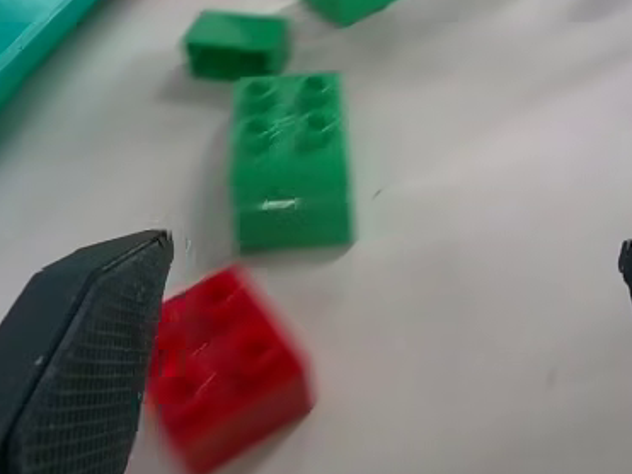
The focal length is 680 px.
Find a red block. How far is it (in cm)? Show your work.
Location: (230, 375)
Edges: (174, 296), (260, 440)
Span in pixels = √((260 - 174)² + (440 - 296)²) = 168 px
True span ≈ 3.5 cm
Distance = focal length · true span / span in pixels = 680 · 3.5 / 168 = 14.2 cm
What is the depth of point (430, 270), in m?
0.167
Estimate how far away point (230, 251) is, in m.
0.177
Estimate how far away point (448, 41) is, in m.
0.235
